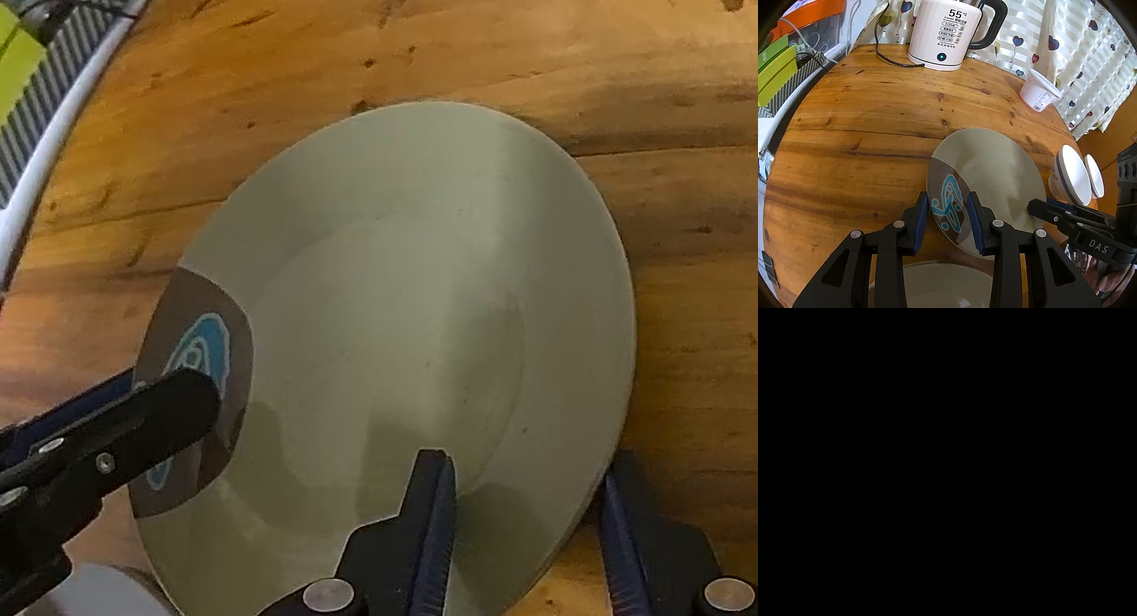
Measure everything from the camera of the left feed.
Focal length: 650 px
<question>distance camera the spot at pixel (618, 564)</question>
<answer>The depth is 0.090 m.</answer>
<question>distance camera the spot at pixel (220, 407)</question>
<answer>The depth is 0.182 m.</answer>
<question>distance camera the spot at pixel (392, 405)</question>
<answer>The depth is 0.153 m.</answer>
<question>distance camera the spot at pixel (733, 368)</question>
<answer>The depth is 0.133 m.</answer>
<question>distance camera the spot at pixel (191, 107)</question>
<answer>The depth is 0.322 m.</answer>
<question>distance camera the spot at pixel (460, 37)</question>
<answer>The depth is 0.231 m.</answer>
